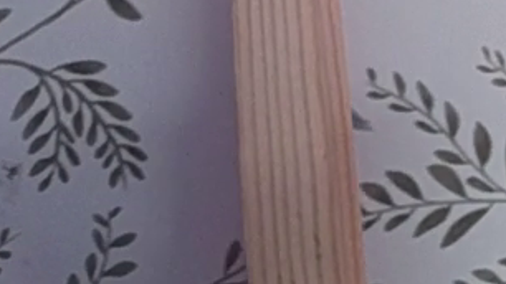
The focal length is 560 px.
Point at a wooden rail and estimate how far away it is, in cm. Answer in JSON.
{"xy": [293, 137], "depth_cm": 9.8}
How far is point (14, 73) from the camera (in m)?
0.103
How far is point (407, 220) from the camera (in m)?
0.108
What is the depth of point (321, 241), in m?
0.096
